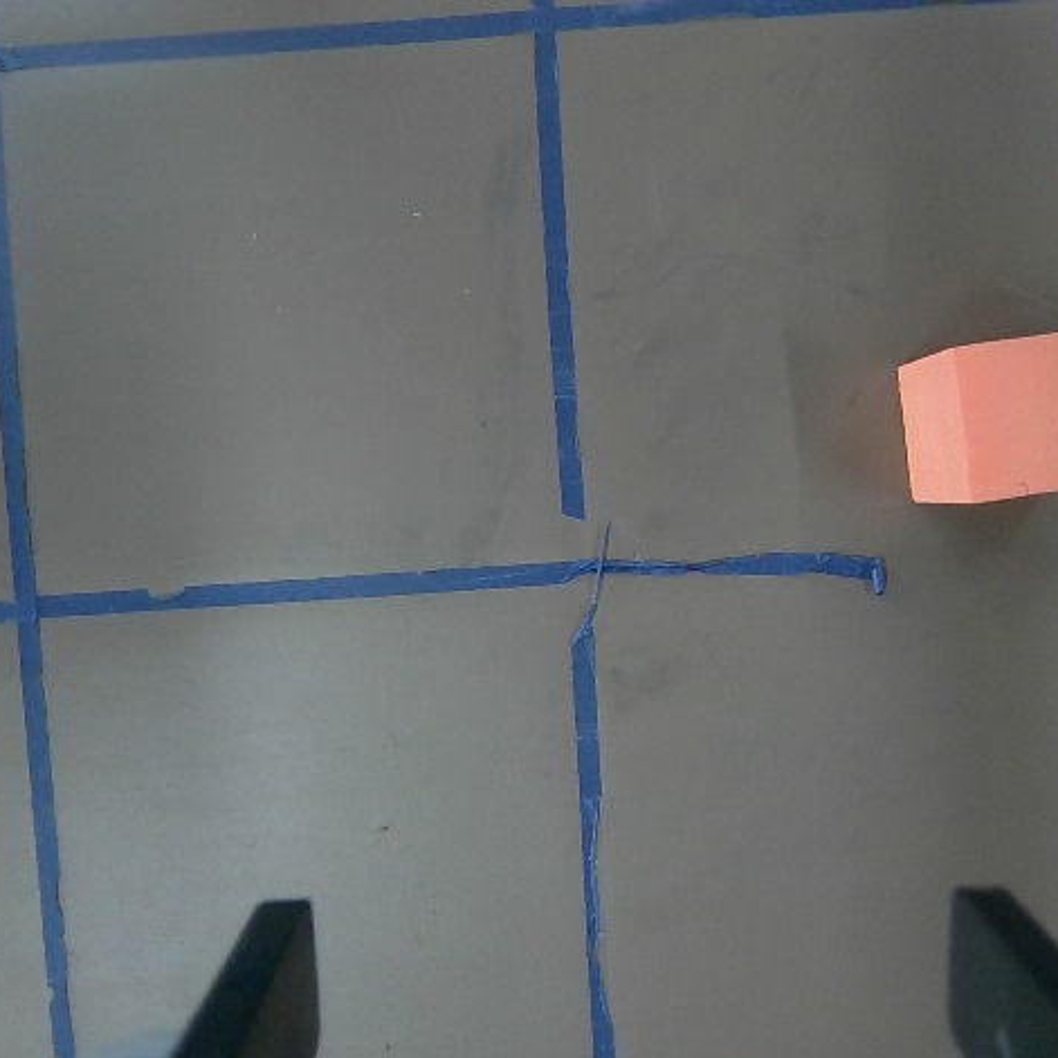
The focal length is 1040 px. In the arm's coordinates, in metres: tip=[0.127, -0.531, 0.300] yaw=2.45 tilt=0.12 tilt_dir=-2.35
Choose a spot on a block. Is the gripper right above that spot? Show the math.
Block: pixel (1005, 416)
Where the gripper would land: (576, 684)
Offset right in the image: about 0.165 m
Offset up in the image: about 0.105 m
Image right, in the arm's axes = (cos(yaw), sin(yaw)) = (cos(2.45), sin(2.45)) = (-0.770, 0.638)
Image up, in the arm's axes = (-sin(yaw), cos(yaw)) = (-0.638, -0.770)
Move = offset right * image right + offset up * image up = 0.165 * (-0.770, 0.638) + 0.105 * (-0.638, -0.770) = (-0.194, 0.024) m
Goal = tip + move = (0.127, -0.531) + (-0.194, 0.024) = (-0.067, -0.507) m
Length of the move = sqrt((-0.194)^2 + 0.024^2) = 0.195 m
Lined up (within 0.02 m)? 0.195 >= 0.02, so no
